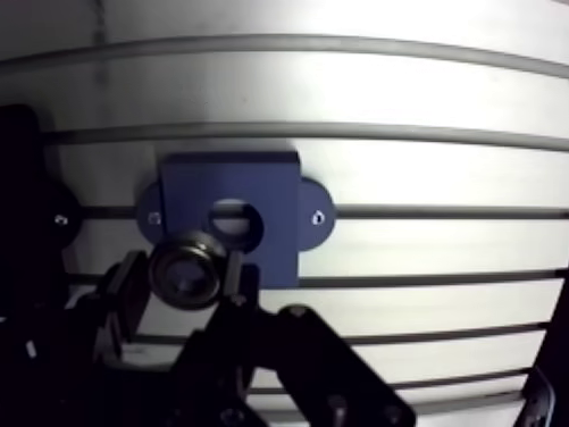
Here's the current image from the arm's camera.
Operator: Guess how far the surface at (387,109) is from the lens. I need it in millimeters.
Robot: 241 millimeters
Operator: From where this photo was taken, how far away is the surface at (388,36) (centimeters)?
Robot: 22 centimeters
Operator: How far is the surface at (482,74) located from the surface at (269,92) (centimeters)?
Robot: 13 centimeters
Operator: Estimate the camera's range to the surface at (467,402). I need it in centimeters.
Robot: 33 centimeters
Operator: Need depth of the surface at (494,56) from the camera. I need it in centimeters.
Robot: 23 centimeters
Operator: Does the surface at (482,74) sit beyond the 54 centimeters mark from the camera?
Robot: no
